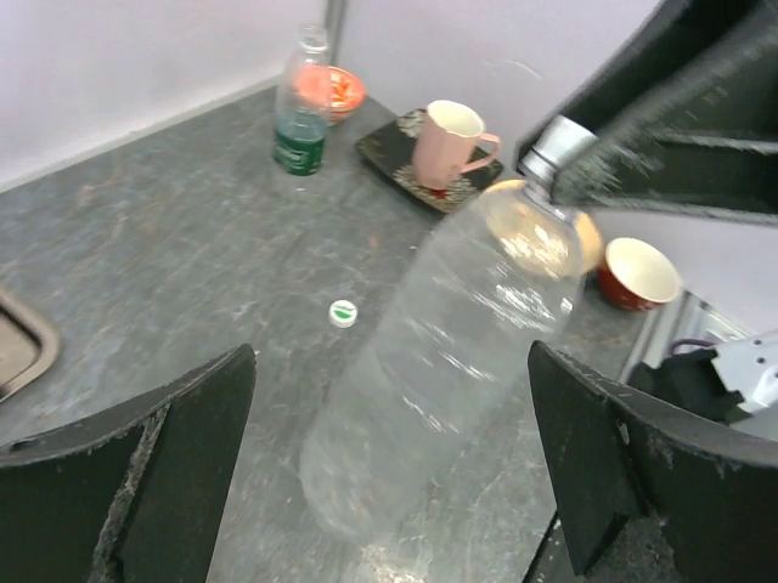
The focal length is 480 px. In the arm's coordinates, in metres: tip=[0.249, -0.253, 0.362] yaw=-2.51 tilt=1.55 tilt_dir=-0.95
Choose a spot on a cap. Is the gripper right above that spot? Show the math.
Cap: at (342, 310)
Going straight down, the gripper lands at: (295, 551)
Offset right in the image ≈ 0.022 m
Offset up in the image ≈ 0.253 m
Image right, in the arm's axes = (cos(yaw), sin(yaw)) = (cos(-2.51), sin(-2.51)) = (-0.807, -0.590)
Image up, in the arm's axes = (-sin(yaw), cos(yaw)) = (0.590, -0.807)
Move = offset right · image right + offset up · image up = 0.022 · (-0.807, -0.590) + 0.253 · (0.590, -0.807) = (0.132, -0.217) m
Target = tip + move = (0.249, -0.253) + (0.132, -0.217) = (0.381, -0.470) m
Length of the move = √(0.132² + (-0.217)²) = 0.254 m
Lined up (within 0.02 m)? 0.254 ≥ 0.02, so no
